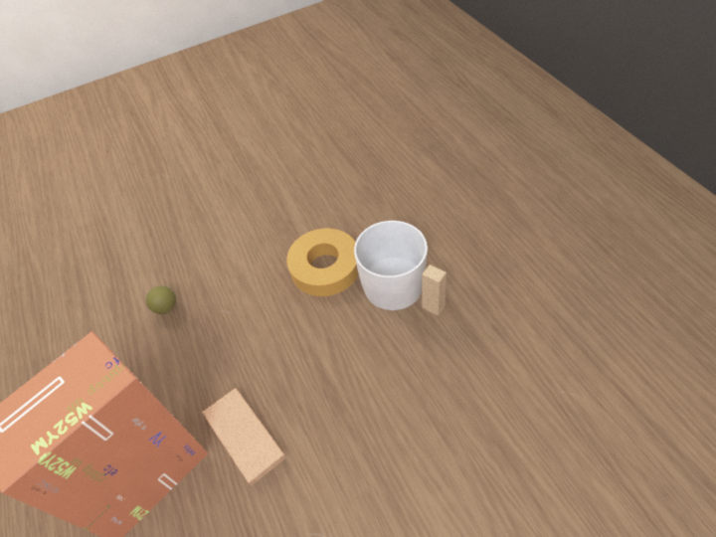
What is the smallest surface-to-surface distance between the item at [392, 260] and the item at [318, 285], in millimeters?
7 millimeters
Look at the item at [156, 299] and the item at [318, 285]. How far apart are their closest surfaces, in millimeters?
113 millimeters
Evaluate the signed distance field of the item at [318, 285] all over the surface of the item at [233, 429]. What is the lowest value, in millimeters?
116 millimeters
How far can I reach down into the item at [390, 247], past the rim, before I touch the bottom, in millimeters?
50 millimeters
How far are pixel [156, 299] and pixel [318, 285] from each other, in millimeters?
155 millimeters
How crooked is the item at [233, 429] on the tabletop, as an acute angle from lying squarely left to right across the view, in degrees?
51°
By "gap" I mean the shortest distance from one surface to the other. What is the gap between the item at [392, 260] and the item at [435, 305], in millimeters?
5 millimeters
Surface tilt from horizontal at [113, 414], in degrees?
90°
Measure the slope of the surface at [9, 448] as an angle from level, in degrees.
0°
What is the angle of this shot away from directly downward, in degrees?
37°
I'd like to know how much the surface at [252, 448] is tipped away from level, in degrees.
0°
